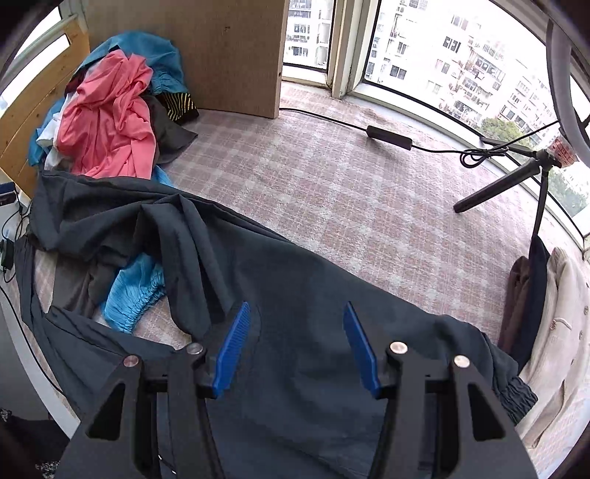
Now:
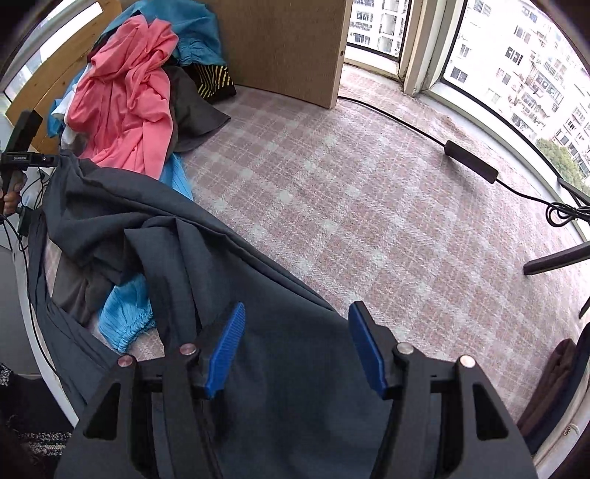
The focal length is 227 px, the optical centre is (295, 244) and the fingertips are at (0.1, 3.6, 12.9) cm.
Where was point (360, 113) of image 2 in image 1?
[297, 118]
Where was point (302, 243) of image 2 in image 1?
[266, 212]
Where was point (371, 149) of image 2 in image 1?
[308, 142]
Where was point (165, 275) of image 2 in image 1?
[177, 236]
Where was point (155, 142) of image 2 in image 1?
[143, 155]
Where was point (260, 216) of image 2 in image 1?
[232, 199]
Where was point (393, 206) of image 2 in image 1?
[330, 178]
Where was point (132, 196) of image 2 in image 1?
[138, 188]
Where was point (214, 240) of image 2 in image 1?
[206, 213]
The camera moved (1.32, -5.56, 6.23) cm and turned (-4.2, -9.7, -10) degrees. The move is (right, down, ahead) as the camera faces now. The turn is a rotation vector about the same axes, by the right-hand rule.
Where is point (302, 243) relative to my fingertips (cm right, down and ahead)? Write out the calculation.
In image 1: (266, 212)
Lens distortion: small
Without the rotation = (266, 212) rotated by (4.2, 9.7, 10) degrees = (312, 194)
Disparity in y = 194 − 243 = -49 px
Pixels from centre = 194 − 244 = -50 px
Depth = (focal length × move down − pixels from centre × move ahead) / disparity = (227 × (-5.56) − (-50) × 6.23) / (-49) = (-1262.12 − (-311.5)) / (-49) = -950.62 / (-49) = 19.4 cm
Right of the camera = (x − centre x) × depth / focal length = (302 − 295) × 19.4 / 227 = 0.6 cm
Down from the camera = (y − centre y) × depth / focal length = (243 − 244) × 19.4 / 227 = -0.1 cm
Offset = (right, down, depth) − fingertips = (0.6, -0.1, 19.4) − (0.1, 3.6, 12.9) = (0.5, -3.7, 6.5) cm
Between the fingers? no
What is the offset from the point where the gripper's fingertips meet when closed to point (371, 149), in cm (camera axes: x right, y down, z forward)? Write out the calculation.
In image 1: (308, 142)
Lens distortion: noticeable, but triangulation still works here
Without the rotation = (308, 142) rotated by (4.2, 9.7, 10) degrees = (369, 125)
Disparity in y = 125 − 149 = -24 px
Pixels from centre = 125 − 244 = -119 px
Depth = (focal length × move down − pixels from centre × move ahead) / disparity = (227 × (-5.56) − (-119) × 6.23) / (-24) = (-1262.12 − (-741.37)) / (-24) = -520.75 / (-24) = 21.7 cm
Right of the camera ≈ 8.0 cm
Down from the camera ≈ -10.1 cm
Offset = (right, down, depth) − fingertips = (8.0, -10.1, 21.7) − (0.1, 3.6, 12.9) = (7.9, -13.7, 8.8) cm
Between the fingers? no
